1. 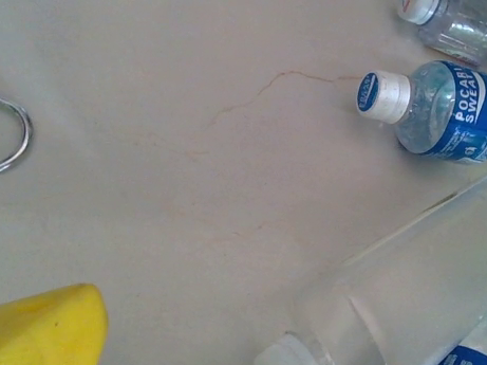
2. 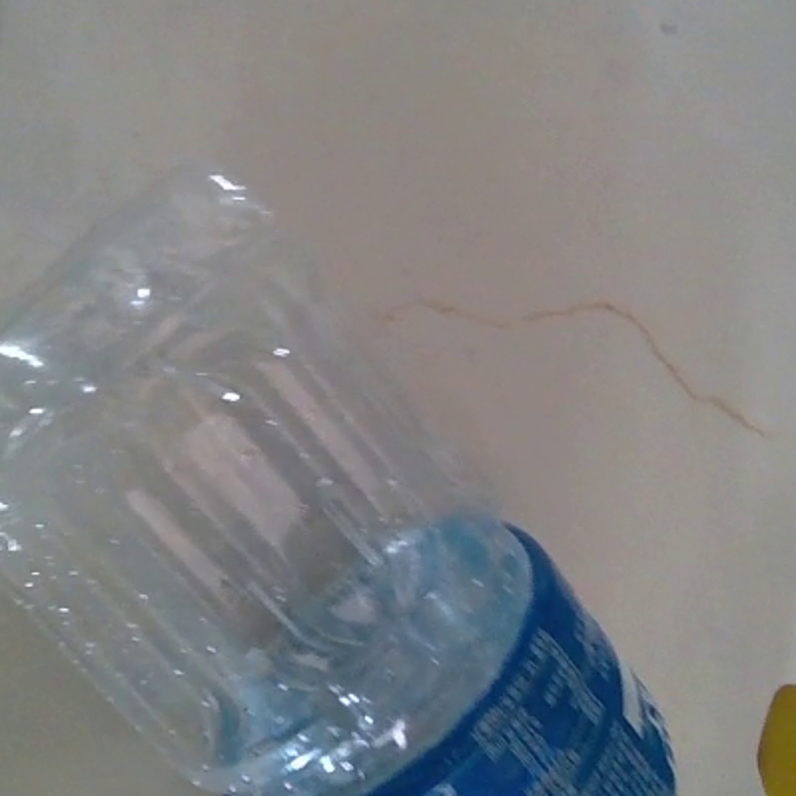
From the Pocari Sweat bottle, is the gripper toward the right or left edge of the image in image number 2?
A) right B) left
A
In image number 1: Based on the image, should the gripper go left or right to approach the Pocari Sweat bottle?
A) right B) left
A
